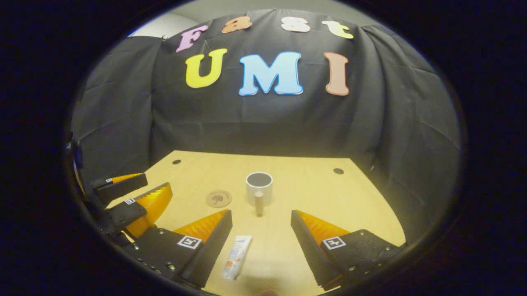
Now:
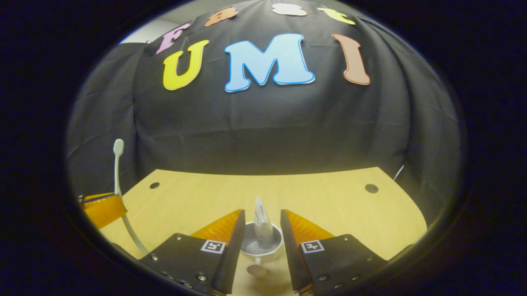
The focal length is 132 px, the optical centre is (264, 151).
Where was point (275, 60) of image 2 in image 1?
[277, 74]
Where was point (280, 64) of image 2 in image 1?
[280, 78]
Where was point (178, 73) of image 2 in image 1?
[201, 74]
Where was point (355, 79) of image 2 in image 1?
[335, 91]
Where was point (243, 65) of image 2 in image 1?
[254, 75]
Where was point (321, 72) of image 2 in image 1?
[309, 86]
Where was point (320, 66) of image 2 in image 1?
[309, 81]
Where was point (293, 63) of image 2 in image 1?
[289, 78]
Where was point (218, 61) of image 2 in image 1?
[234, 69]
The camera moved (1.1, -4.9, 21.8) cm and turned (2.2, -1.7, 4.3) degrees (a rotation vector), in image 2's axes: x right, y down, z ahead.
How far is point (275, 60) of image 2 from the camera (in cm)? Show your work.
Same point in image 1: (277, 74)
Lens distortion: too large to triangulate
Depth ≈ 39.1 cm
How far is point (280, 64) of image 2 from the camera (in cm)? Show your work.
Same point in image 1: (280, 78)
Lens distortion: too large to triangulate
Depth ≈ 39.4 cm
